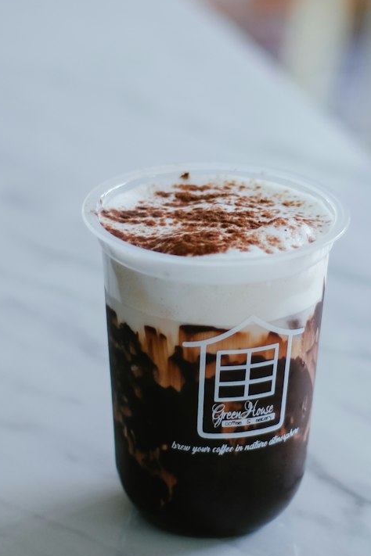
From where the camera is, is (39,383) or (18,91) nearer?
(39,383)

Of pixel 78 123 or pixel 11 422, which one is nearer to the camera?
pixel 11 422

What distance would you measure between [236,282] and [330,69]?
224 centimetres

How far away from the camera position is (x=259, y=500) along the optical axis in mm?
578

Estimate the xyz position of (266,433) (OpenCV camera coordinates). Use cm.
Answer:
(4, 7, 56)

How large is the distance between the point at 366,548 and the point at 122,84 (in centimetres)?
55

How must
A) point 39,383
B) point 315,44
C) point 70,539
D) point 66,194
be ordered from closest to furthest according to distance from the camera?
1. point 70,539
2. point 39,383
3. point 66,194
4. point 315,44

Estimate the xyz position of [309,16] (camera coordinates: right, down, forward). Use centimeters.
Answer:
(23, -49, 232)

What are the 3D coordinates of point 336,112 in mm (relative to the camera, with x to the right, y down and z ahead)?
(339, -371, 2783)

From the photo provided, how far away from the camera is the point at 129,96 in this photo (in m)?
1.01

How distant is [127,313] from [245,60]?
565 millimetres

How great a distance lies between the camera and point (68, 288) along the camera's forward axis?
2.56 feet

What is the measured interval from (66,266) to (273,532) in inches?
10.7

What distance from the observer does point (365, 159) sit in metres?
0.93

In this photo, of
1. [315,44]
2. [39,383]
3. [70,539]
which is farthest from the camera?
[315,44]

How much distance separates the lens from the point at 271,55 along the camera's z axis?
308 cm

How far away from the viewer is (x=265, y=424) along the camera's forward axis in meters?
0.56

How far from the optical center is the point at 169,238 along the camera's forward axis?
539 mm

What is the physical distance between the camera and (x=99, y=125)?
0.97m

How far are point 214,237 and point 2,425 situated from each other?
19 cm

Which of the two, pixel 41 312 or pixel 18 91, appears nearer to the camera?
pixel 41 312

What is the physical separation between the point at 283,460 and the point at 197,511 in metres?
0.05

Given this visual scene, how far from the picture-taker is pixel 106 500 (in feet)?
2.02
